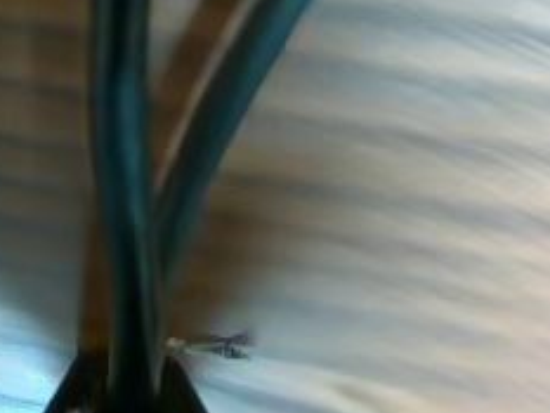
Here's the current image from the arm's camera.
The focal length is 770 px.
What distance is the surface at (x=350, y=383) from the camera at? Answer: 10.1 centimetres.
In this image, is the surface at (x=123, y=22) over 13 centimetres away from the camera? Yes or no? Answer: No.
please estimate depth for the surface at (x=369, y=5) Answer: 7.5 centimetres.
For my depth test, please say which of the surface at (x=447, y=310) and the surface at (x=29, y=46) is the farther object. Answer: The surface at (x=447, y=310).
